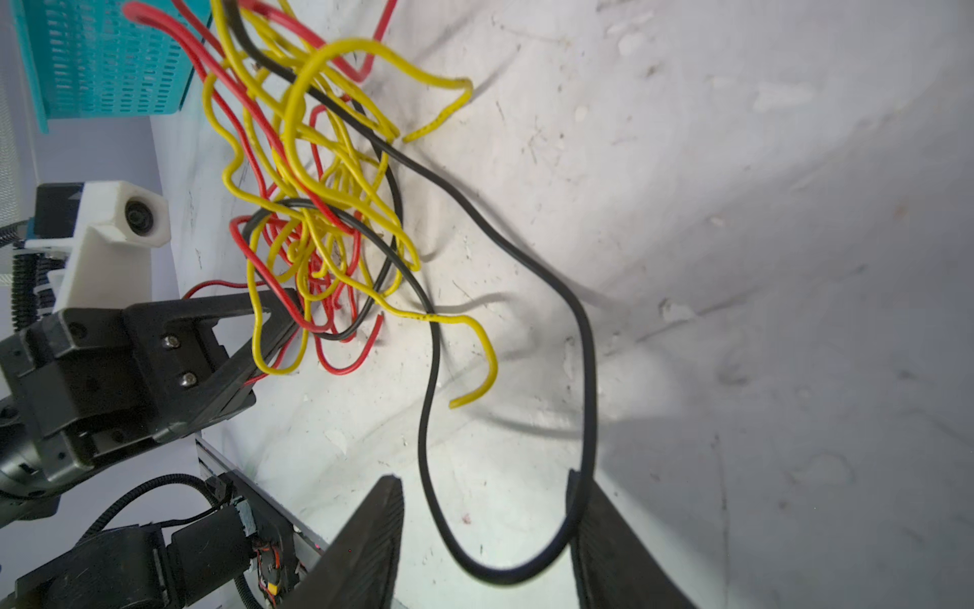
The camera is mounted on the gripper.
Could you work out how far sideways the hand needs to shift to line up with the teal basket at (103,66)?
Left by 313 mm.
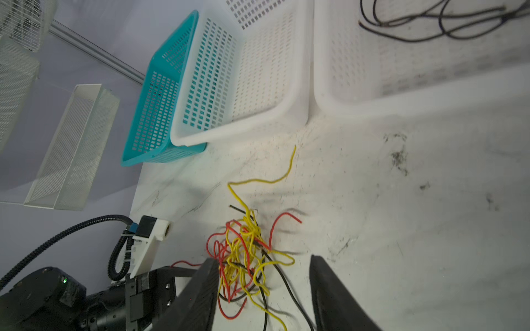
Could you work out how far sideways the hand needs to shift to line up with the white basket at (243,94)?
Left by 34 mm.
